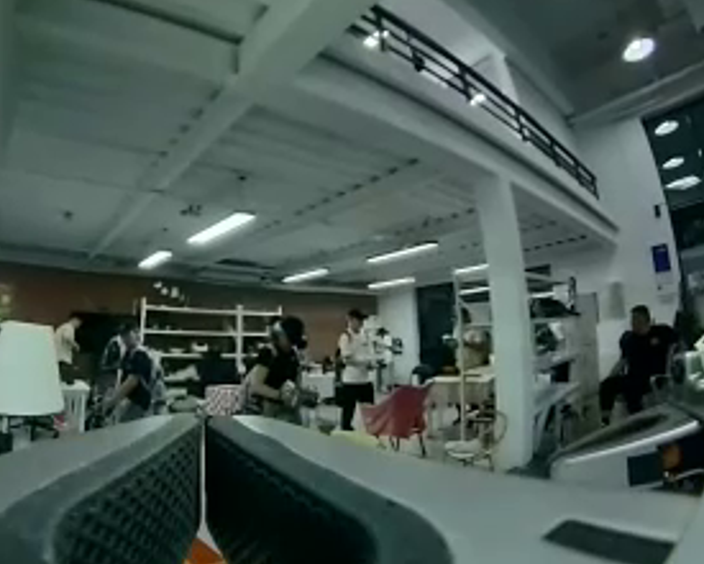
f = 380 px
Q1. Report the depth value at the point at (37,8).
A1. 99.7 cm

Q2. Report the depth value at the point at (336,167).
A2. 348.5 cm

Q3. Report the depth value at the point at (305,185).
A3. 376.5 cm

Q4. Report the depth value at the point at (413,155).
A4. 290.5 cm

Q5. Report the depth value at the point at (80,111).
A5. 197.9 cm

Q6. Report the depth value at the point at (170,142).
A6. 261.3 cm

